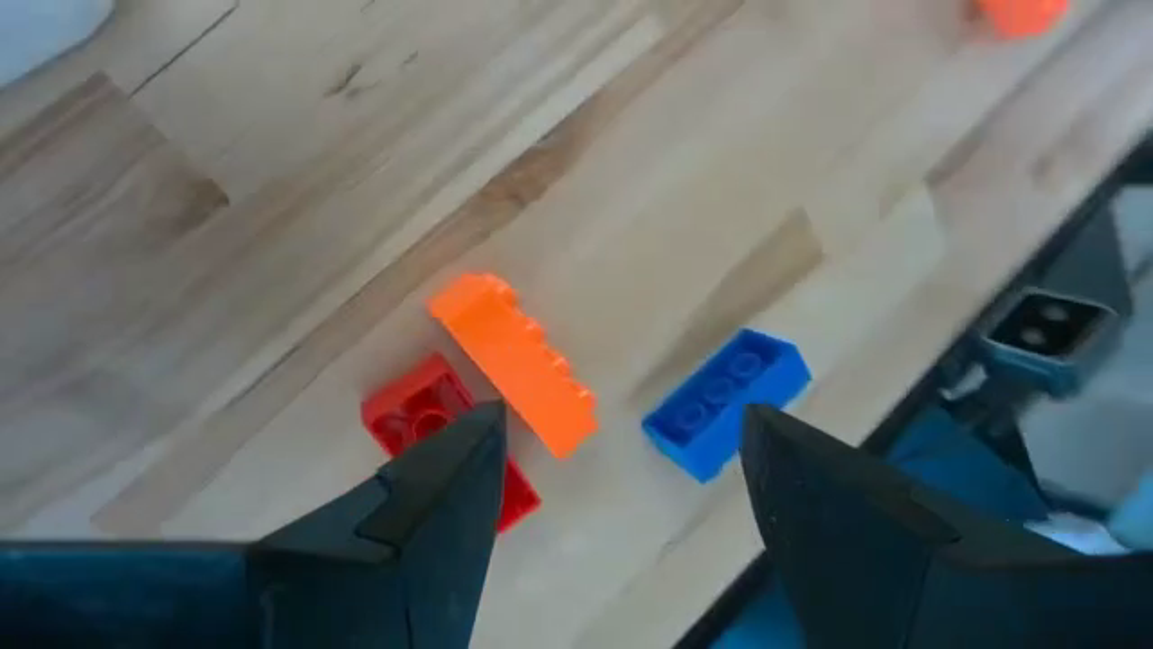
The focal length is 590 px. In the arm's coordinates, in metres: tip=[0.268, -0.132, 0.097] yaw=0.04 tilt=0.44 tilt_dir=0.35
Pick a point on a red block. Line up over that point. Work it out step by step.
Red block: pixel (429, 413)
Going straight down, the gripper lands at: (504, 338)
Offset right in the image ≈ -0.023 m
Offset up in the image ≈ -0.025 m
Image right, in the arm's axes = (cos(yaw), sin(yaw)) = (cos(0.04), sin(0.04)) = (0.999, 0.040)
Image up, in the arm's axes = (-sin(yaw), cos(yaw)) = (-0.040, 0.999)
Move = offset right · image right + offset up · image up = -0.023 · (0.999, 0.040) + (-0.025) · (-0.040, 0.999) = (-0.022, -0.026) m
Target = tip + move = (0.268, -0.132) + (-0.022, -0.026) = (0.246, -0.158) m
Length of the move = √((-0.022)² + (-0.026)²) = 0.034 m
Already lined up (within 0.02 m)? 0.034 ≥ 0.02, so no
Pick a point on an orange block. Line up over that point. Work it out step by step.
Orange block: pixel (517, 363)
Going straight down, the gripper lands at: (504, 338)
Offset right in the image ≈ 0.005 m
Offset up in the image ≈ -0.009 m
Image right, in the arm's axes = (cos(yaw), sin(yaw)) = (cos(0.04), sin(0.04)) = (0.999, 0.040)
Image up, in the arm's axes = (-sin(yaw), cos(yaw)) = (-0.040, 0.999)
Move = offset right · image right + offset up · image up = 0.005 · (0.999, 0.040) + (-0.009) · (-0.040, 0.999) = (0.005, -0.009) m
Target = tip + move = (0.268, -0.132) + (0.005, -0.009) = (0.273, -0.141) m
Length of the move = √(0.005² + (-0.009)²) = 0.010 m
Already lined up (within 0.02 m)? 0.010 < 0.02, so yes
